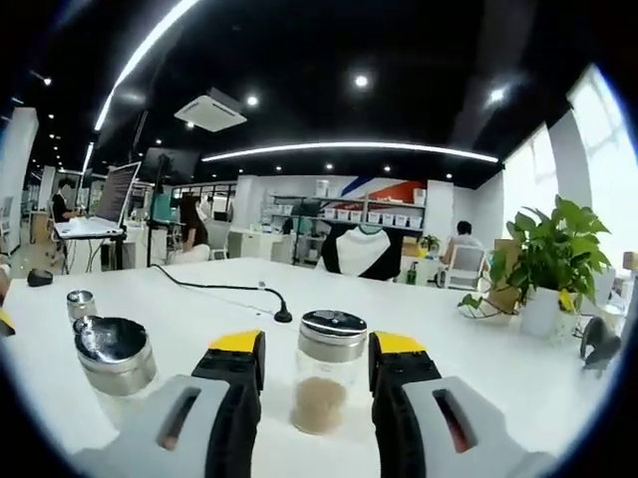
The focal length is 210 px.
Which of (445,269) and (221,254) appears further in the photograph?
(221,254)

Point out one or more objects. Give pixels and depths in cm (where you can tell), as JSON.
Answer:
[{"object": "worktop", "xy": [518, 374]}, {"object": "different seasoning bottle", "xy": [327, 369], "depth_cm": 13.3}]

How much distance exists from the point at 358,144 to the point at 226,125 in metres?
2.310

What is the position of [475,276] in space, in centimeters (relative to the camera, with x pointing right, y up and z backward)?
(175.3, -41.5, -183.9)

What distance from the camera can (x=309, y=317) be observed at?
0.159 metres

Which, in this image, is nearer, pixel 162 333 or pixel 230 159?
pixel 162 333

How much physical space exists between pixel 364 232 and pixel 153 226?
182.5cm

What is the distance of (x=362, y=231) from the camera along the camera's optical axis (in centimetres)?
110.7

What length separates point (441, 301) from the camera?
0.617 metres

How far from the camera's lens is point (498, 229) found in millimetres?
2807

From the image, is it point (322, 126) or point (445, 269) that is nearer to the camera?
point (445, 269)

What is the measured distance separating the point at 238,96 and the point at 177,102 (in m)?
1.102

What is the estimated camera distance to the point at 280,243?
3877 millimetres

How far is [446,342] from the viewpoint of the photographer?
1.077 feet

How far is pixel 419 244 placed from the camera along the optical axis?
105.12 inches

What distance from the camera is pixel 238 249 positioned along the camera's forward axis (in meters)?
3.280

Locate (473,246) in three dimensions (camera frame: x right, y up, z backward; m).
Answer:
(1.688, -0.080, -1.832)

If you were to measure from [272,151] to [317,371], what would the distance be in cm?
529.1
